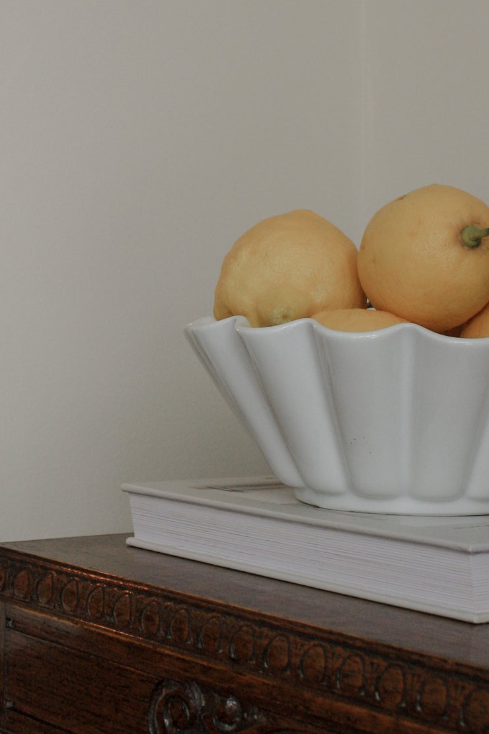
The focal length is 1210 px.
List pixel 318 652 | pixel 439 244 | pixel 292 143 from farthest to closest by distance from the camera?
1. pixel 292 143
2. pixel 439 244
3. pixel 318 652

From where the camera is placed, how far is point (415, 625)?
0.52 meters

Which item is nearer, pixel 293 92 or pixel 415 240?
pixel 415 240

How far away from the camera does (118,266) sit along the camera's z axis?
0.94 meters

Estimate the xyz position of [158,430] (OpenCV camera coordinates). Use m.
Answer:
(-0.07, 0.05, 0.97)

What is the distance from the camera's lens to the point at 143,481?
36.1 inches

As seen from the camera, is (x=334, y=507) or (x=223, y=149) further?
(x=223, y=149)

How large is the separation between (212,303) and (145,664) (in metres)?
0.47

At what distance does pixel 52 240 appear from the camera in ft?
2.95

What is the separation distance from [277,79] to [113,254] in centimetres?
24

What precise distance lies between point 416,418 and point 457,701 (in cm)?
19

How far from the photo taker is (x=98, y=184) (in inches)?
36.6

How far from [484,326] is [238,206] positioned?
16.8 inches

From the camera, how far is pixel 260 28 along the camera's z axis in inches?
41.3

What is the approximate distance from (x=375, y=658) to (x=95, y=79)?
0.58m

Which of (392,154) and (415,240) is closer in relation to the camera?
(415,240)

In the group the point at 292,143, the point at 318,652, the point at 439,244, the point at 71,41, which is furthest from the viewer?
the point at 292,143

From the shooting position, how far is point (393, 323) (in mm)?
623

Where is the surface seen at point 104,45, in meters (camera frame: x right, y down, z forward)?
(-0.11, -0.25, 0.93)

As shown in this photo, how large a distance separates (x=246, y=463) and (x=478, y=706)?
0.60 metres

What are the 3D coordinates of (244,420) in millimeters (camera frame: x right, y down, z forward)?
(0, 30, 688)

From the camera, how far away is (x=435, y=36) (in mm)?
1053

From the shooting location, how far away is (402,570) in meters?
0.55
